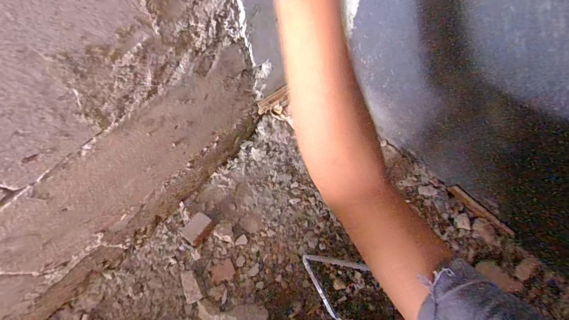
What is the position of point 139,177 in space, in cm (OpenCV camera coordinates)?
(-24.3, 2.9, 47.6)

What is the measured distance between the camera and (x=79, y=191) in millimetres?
392

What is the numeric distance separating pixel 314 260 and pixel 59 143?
1.703 ft

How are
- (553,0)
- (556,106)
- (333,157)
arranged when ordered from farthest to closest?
1. (556,106)
2. (553,0)
3. (333,157)

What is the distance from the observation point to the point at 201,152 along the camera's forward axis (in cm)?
57.1

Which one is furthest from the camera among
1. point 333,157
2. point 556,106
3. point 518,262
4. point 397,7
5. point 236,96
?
point 518,262

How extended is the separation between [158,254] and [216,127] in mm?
336

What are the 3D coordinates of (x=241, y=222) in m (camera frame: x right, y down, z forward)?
(-0.103, 0.149, 0.674)

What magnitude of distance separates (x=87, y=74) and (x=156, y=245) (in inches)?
18.40

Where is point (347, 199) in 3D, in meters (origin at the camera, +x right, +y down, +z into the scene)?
(0.065, 0.041, 0.291)

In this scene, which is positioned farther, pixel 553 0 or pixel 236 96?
pixel 236 96

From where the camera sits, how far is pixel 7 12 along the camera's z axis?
0.700 ft

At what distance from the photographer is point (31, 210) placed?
0.35 meters

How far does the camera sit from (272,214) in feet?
2.23

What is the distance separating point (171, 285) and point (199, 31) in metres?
0.54

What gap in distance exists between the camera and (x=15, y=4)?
0.21 meters

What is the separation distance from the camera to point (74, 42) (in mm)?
262

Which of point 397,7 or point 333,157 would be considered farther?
point 397,7

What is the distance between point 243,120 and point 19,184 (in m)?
0.37

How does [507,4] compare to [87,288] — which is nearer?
[507,4]

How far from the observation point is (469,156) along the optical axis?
566mm

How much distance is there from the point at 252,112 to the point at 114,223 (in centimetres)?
33.5

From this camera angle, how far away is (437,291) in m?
0.24
